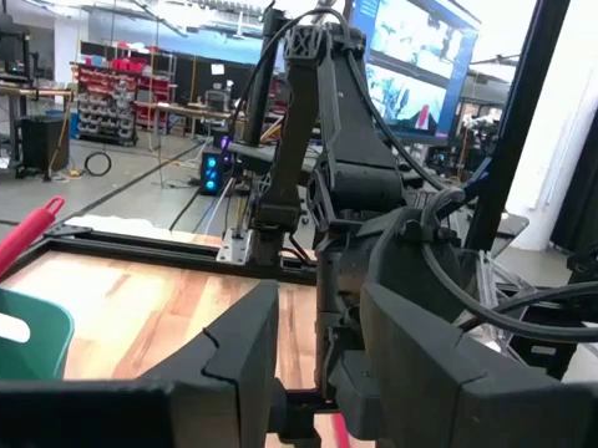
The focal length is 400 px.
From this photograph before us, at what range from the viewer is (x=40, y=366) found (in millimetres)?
302

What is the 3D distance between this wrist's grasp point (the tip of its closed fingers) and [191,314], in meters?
0.480

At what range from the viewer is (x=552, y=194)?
11.264 feet

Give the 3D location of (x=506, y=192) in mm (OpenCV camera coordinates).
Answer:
(333, -51, 660)

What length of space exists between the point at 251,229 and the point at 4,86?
3.731 meters

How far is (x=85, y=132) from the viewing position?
4709 mm

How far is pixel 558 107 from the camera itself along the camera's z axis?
327.3cm

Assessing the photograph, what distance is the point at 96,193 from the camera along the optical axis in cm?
341.1

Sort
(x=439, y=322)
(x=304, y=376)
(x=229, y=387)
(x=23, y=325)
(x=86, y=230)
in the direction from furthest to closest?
(x=86, y=230) → (x=304, y=376) → (x=23, y=325) → (x=439, y=322) → (x=229, y=387)

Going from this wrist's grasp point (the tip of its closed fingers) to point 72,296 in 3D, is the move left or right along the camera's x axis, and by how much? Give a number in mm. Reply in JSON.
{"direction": "left", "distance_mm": 316}

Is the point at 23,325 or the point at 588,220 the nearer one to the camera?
the point at 23,325

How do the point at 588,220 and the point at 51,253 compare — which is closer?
the point at 51,253

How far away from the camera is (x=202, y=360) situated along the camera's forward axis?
6.3cm

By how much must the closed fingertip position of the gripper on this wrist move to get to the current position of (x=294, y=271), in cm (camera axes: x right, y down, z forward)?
(-1.4, 6.3, 59.1)

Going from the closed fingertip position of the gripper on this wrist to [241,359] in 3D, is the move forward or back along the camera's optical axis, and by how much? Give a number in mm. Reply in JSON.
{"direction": "back", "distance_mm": 45}

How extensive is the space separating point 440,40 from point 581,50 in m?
2.809

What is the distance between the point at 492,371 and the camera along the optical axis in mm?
61

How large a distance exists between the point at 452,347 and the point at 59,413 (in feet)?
0.194

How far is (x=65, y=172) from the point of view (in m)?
3.808

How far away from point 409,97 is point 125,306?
0.916 m

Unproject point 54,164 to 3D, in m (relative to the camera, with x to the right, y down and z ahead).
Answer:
(-2.319, -0.560, 3.710)

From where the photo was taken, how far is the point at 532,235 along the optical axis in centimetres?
352.8

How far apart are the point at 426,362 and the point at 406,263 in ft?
0.560

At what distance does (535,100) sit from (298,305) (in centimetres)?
47.3

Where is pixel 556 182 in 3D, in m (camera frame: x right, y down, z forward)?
(2.123, -0.344, 3.394)

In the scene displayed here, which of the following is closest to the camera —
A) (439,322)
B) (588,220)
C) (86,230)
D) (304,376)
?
(439,322)
